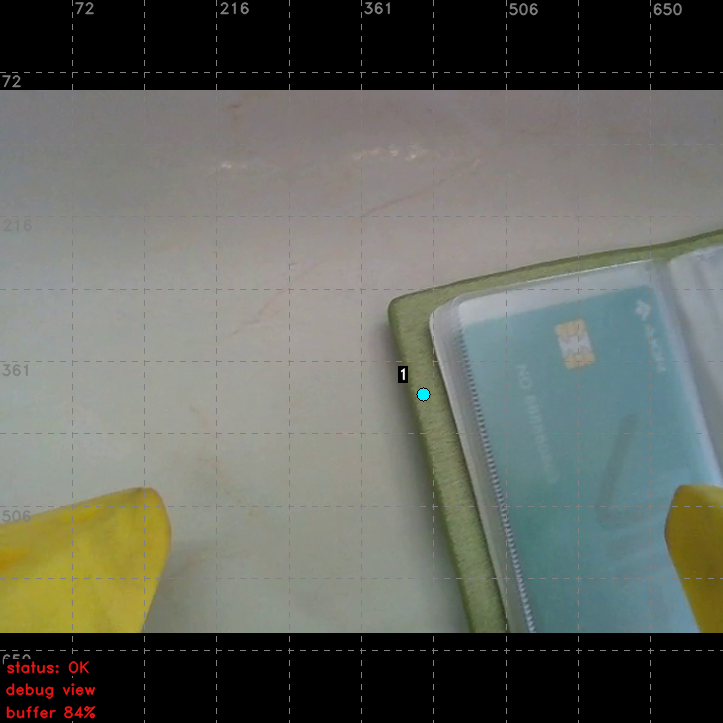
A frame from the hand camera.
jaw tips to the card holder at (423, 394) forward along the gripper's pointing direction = 1.2 inches
